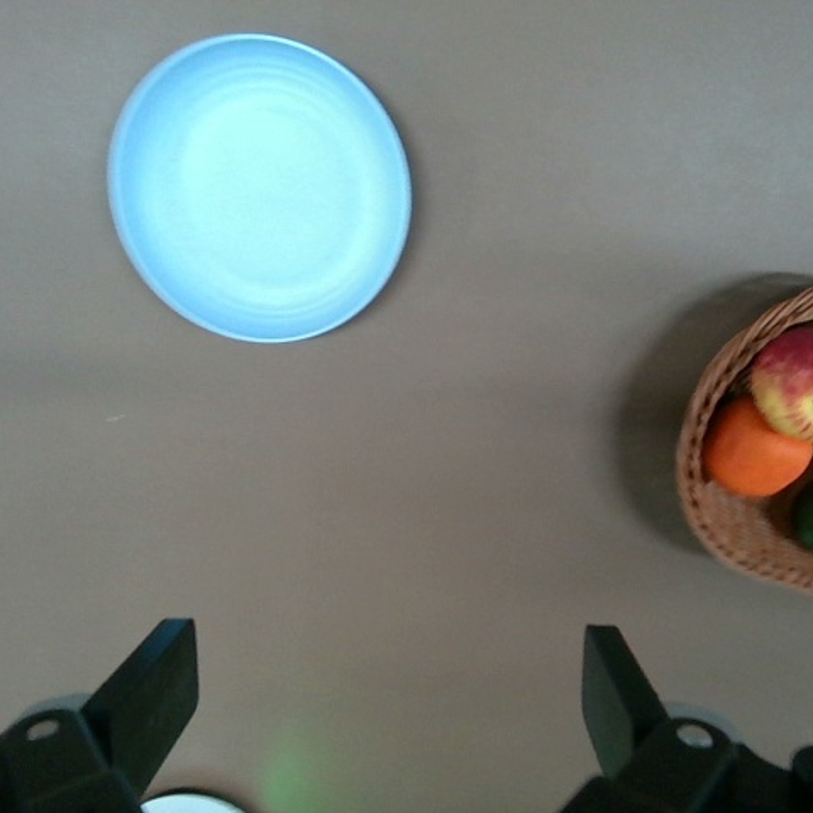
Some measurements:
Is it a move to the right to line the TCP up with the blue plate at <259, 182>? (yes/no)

no

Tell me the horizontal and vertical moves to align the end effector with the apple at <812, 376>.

0.248 m right, then 0.064 m up

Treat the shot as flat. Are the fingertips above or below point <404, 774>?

above

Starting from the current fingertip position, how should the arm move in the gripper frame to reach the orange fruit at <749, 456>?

0.234 m right, then 0.006 m up, then 0.300 m forward

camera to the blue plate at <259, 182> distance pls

approx. 0.457 m

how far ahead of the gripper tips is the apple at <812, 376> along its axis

approx. 0.252 m

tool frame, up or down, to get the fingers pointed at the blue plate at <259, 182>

up

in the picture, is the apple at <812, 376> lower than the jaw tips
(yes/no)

no

